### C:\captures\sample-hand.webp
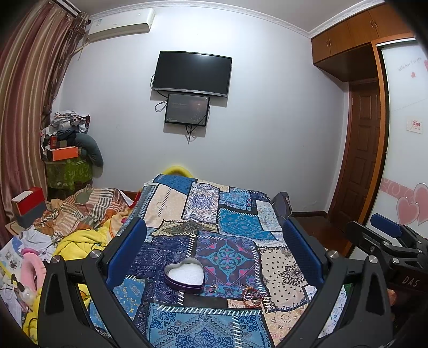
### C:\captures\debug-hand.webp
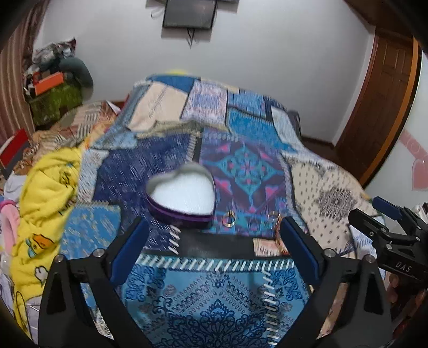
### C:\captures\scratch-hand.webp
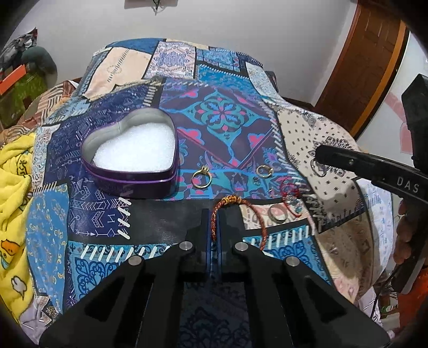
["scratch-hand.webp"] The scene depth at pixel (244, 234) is 0.13 metres.
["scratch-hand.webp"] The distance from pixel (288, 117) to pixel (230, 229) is 0.27 metres.
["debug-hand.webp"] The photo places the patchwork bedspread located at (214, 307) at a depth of 0.13 metres.
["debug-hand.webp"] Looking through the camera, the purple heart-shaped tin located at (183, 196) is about 0.22 metres away.
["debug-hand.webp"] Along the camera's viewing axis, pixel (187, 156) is 0.31 metres out.
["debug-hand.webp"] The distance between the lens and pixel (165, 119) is 0.53 metres.
